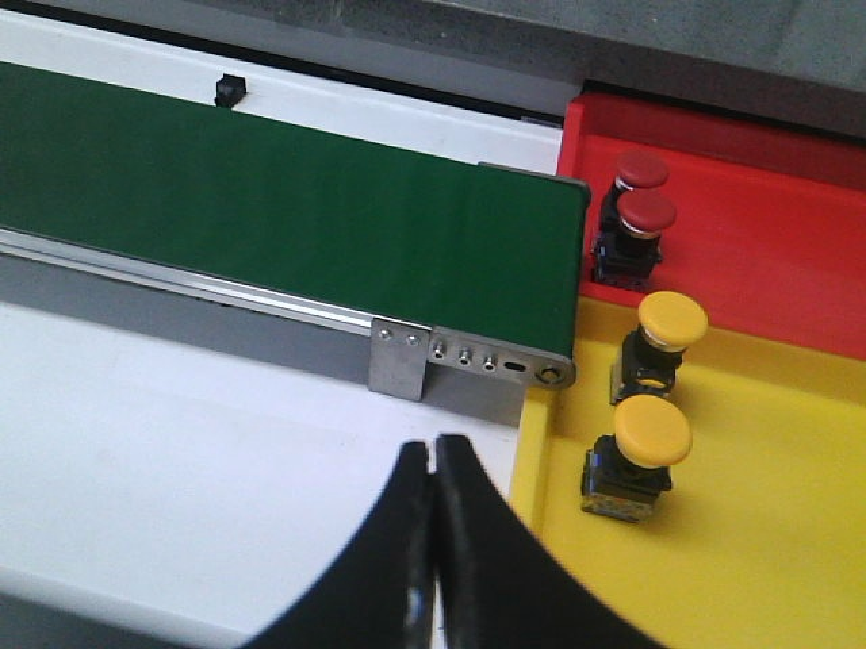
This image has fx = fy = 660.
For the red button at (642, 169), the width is 0.034 metres.
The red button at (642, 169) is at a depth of 0.456 metres.
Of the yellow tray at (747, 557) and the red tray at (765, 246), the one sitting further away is the red tray.
